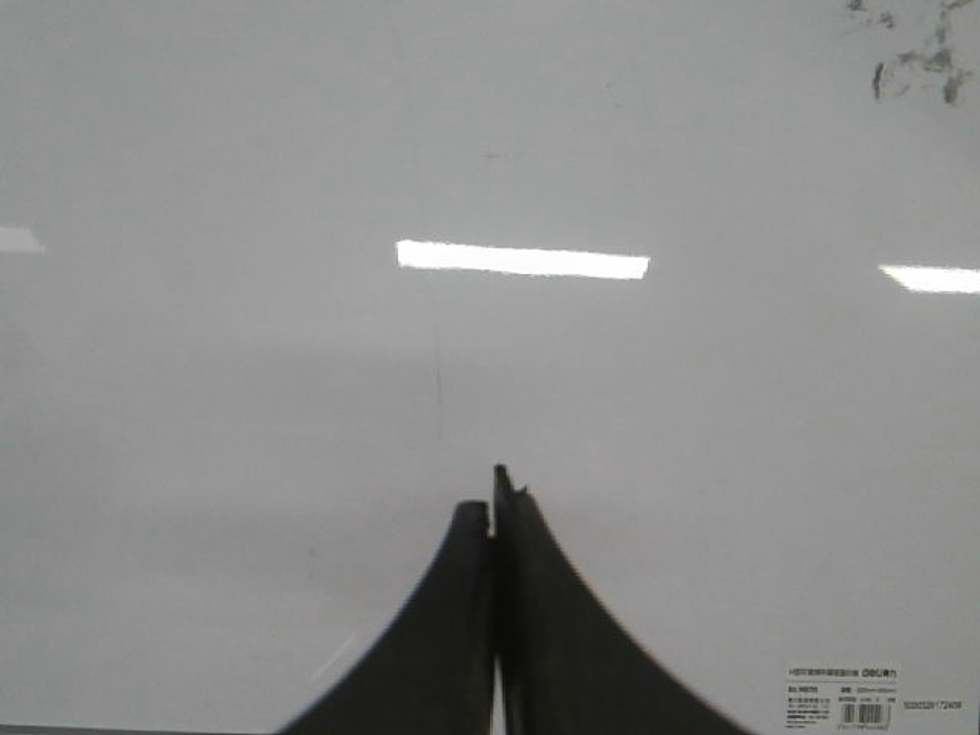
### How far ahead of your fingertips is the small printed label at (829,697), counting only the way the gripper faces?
0.162 m

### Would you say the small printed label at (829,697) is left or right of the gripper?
Right

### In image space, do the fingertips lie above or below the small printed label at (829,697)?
Above

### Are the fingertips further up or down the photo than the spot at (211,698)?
Up

